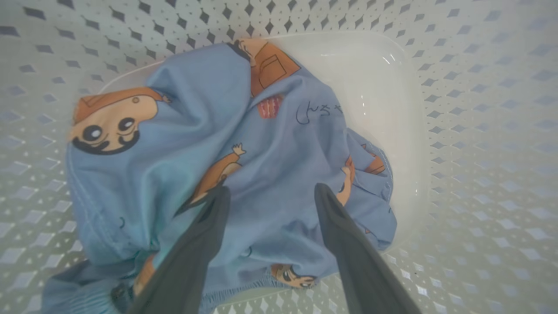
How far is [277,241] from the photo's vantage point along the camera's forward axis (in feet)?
0.401

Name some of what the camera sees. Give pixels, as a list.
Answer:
- clothes (196, 143)

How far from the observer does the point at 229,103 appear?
0.421ft

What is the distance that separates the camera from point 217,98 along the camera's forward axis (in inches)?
4.99
